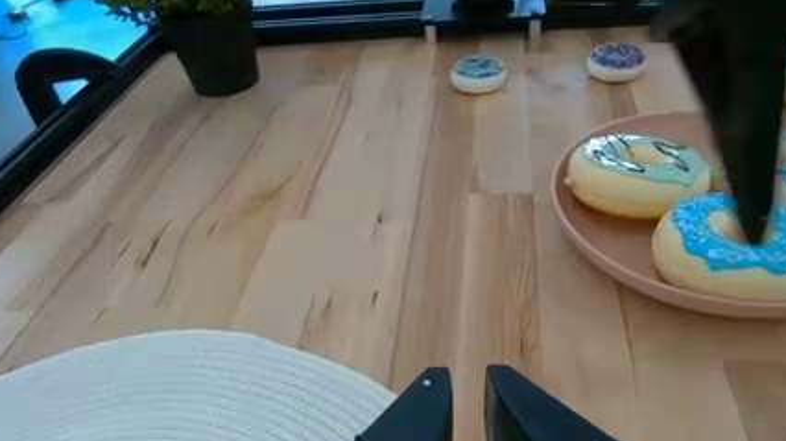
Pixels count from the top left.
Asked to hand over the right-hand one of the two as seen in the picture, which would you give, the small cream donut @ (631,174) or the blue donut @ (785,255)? the blue donut
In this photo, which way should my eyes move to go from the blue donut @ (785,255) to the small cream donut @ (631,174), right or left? left
